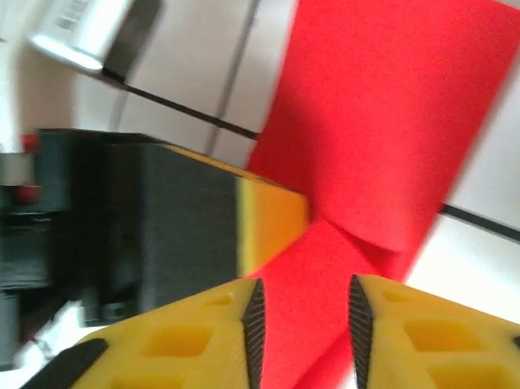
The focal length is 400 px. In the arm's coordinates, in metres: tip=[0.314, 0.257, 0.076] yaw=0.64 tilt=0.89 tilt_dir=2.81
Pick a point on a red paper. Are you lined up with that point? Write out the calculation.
Red paper: pixel (399, 58)
Where the gripper would land if lowered straight down: (410, 276)
Offset right in the image: about 0.005 m, ignoring height (the point only appears left of the landing spot because of the viewpoint)
Offset up in the image: about 0.082 m
Image right, in the arm's axes = (cos(yaw), sin(yaw)) = (cos(0.64), sin(0.64)) = (0.802, 0.597)
Image up, in the arm's axes = (-sin(yaw), cos(yaw)) = (-0.597, 0.802)
Move = offset right * image right + offset up * image up = 0.005 * (0.802, 0.597) + 0.082 * (-0.597, 0.802) = (-0.045, 0.069) m
Target = tip + move = (0.314, 0.257) + (-0.045, 0.069) = (0.269, 0.326) m
Length of the move = sqrt((-0.045)^2 + 0.069^2) = 0.082 m
Lined up (within 0.02 m)? 0.082 >= 0.02, so no
